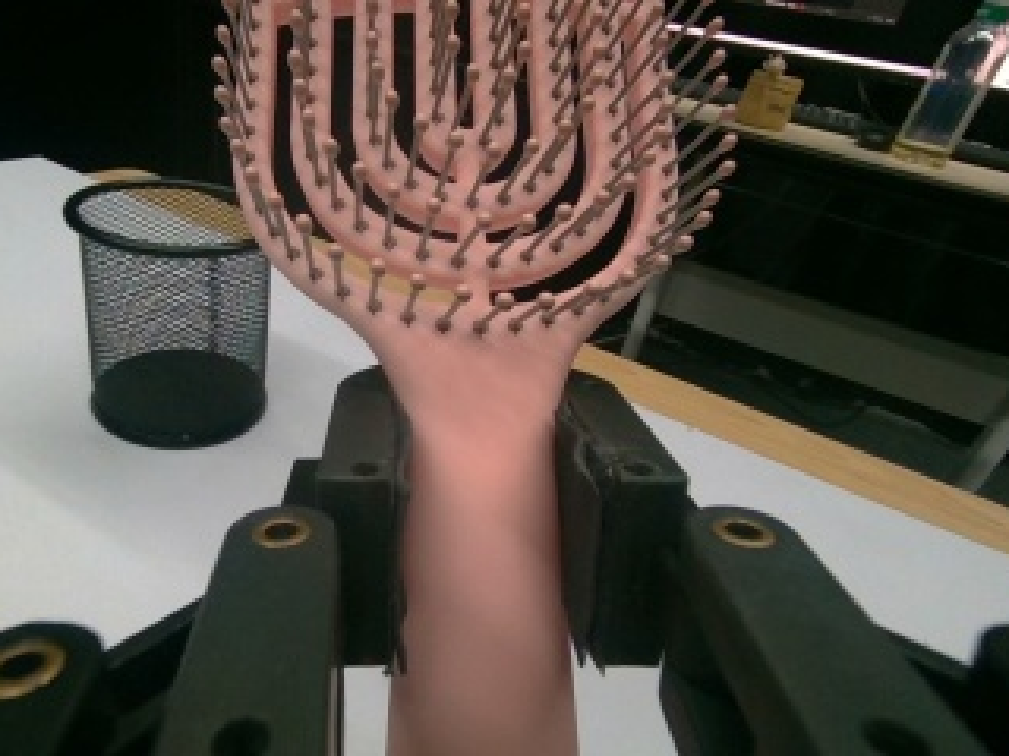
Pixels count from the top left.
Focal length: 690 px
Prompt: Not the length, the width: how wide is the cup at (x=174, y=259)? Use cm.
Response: 7.5 centimetres

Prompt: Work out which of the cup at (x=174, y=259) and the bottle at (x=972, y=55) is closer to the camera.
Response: the cup

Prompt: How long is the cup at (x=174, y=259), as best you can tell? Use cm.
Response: 12.4 centimetres

